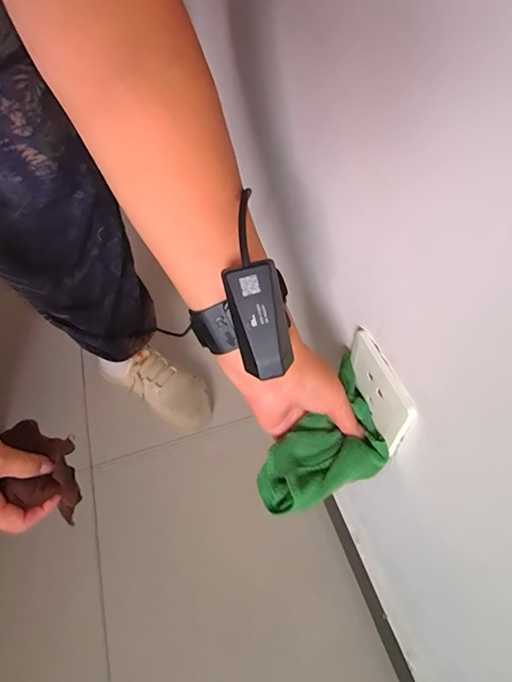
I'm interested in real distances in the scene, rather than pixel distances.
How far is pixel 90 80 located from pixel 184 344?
2.031 feet

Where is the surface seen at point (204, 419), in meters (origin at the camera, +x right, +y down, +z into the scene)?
(-0.089, 0.135, 0.724)

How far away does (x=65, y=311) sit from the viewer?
1.939ft

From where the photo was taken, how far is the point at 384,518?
0.50m

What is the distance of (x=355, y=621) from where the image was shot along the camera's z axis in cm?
72.5

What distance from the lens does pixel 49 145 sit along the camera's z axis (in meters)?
0.42

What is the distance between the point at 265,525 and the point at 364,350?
0.59 metres

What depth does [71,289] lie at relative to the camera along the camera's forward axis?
22.84 inches

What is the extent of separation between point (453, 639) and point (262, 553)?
15.95 inches

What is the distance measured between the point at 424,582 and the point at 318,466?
23.9cm

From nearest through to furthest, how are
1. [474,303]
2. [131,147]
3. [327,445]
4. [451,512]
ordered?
[131,147] → [327,445] → [474,303] → [451,512]

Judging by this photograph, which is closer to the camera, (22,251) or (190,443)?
(22,251)

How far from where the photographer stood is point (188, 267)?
278 mm

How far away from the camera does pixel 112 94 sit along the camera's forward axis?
0.736ft

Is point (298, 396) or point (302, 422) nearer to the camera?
point (298, 396)

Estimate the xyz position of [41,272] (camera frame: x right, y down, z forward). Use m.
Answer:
(-0.262, -0.084, 0.513)

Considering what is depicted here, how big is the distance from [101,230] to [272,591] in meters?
0.66

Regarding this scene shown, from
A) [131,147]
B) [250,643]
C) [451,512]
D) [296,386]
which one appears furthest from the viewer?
[250,643]

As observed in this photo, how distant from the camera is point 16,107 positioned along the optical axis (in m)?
0.39

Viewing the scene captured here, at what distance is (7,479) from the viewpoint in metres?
0.35

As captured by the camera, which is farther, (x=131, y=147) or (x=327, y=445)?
(x=327, y=445)

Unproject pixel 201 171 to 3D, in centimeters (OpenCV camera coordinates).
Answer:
(-3.3, -10.1, 25.1)

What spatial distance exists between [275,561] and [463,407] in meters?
0.50
